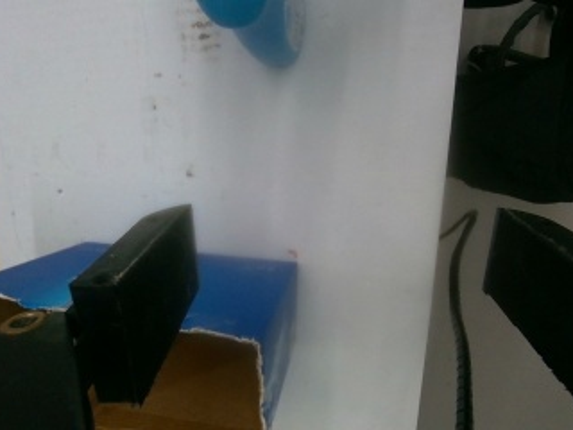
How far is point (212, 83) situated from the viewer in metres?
0.388

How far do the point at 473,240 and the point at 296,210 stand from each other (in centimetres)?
79.2

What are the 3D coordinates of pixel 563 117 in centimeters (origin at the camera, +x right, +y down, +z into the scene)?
(31.7, -11.2, 42.8)

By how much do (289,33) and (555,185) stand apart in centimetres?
36.4

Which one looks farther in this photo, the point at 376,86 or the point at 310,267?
the point at 310,267

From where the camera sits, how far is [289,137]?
0.386m

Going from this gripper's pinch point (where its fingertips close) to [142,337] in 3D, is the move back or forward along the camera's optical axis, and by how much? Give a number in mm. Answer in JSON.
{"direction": "back", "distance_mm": 35}

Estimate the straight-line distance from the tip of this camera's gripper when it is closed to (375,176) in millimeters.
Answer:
280

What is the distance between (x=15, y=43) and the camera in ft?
1.366

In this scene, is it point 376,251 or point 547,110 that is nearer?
point 376,251

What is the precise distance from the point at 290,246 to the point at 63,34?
318mm

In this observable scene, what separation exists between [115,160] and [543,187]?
49.5cm

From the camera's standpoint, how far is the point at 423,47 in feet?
1.144

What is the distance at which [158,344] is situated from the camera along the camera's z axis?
0.086m

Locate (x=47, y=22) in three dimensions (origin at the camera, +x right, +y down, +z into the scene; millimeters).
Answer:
(-244, -197, 405)

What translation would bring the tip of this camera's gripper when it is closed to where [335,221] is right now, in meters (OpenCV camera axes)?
(0.036, -0.001, 0.282)

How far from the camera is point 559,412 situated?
42.37 inches

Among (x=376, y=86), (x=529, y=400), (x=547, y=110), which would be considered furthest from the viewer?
(x=529, y=400)

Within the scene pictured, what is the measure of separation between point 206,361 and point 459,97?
42.5 centimetres

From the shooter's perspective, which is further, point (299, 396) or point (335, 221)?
point (299, 396)

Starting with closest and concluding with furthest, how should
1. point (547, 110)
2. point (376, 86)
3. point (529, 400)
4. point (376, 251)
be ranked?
point (376, 86), point (376, 251), point (547, 110), point (529, 400)

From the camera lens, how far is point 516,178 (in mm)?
460

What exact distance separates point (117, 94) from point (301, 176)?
210 mm

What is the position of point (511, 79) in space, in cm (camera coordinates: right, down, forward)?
(27.4, -16.5, 45.9)

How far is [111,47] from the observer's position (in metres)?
0.399

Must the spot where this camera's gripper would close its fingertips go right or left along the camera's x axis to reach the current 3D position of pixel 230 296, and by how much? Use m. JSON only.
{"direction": "left", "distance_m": 0.060}

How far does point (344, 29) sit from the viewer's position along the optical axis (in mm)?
357
